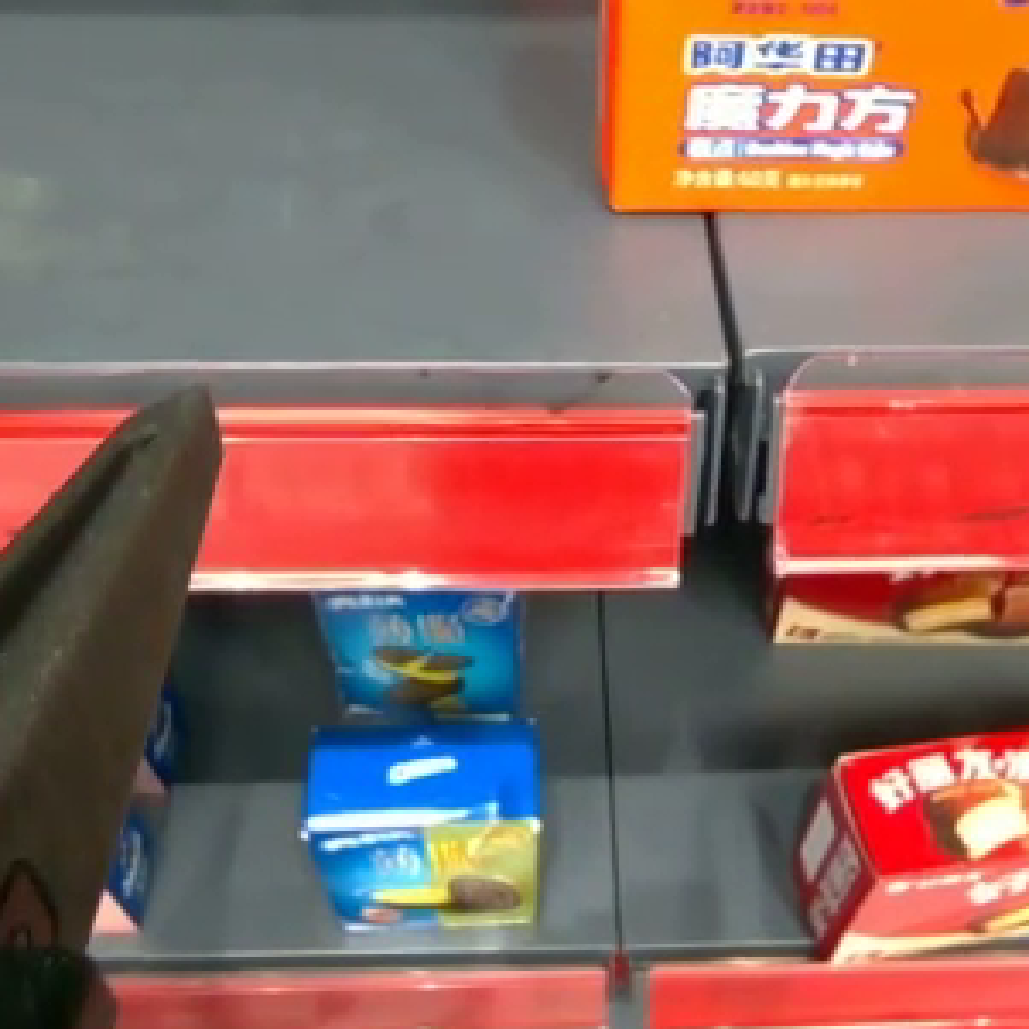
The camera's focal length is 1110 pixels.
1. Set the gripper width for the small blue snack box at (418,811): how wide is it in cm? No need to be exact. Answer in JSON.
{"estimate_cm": 10}
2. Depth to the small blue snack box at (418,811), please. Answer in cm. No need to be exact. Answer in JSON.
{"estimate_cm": 46}
